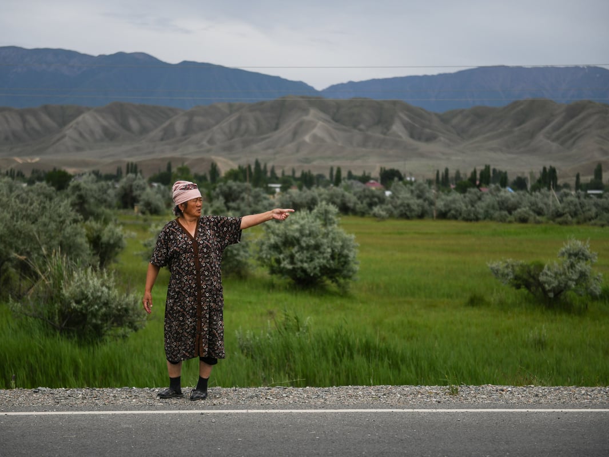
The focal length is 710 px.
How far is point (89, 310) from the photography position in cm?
1197

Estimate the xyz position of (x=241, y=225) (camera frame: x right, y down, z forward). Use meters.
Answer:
(-0.67, -0.03, 7.60)

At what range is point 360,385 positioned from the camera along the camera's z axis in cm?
929

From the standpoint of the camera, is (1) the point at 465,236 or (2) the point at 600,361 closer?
(2) the point at 600,361

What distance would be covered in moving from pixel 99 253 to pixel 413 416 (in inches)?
731

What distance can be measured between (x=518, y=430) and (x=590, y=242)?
37.6m

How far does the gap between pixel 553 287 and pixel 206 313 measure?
14035 mm

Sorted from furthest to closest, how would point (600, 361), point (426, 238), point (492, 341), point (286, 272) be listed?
1. point (426, 238)
2. point (286, 272)
3. point (492, 341)
4. point (600, 361)

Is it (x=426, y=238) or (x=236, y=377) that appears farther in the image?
(x=426, y=238)

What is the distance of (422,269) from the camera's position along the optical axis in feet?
96.9

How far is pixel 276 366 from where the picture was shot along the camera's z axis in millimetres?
10393

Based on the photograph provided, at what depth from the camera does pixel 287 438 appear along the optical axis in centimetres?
605

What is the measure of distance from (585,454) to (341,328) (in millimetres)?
6656

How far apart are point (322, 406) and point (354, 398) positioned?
1.85 ft

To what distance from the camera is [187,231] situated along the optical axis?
24.4 feet

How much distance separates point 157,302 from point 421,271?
1285 centimetres

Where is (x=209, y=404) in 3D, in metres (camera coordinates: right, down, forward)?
(-0.97, 1.79, 7.23)

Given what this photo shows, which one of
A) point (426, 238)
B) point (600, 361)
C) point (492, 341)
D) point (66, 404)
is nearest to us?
point (66, 404)

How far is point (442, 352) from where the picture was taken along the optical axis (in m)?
11.8

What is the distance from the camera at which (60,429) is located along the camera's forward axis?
6.27m

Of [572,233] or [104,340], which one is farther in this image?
[572,233]

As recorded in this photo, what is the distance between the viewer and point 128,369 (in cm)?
987

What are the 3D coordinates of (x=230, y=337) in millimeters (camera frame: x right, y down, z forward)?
(-1440, 2131, 13853)
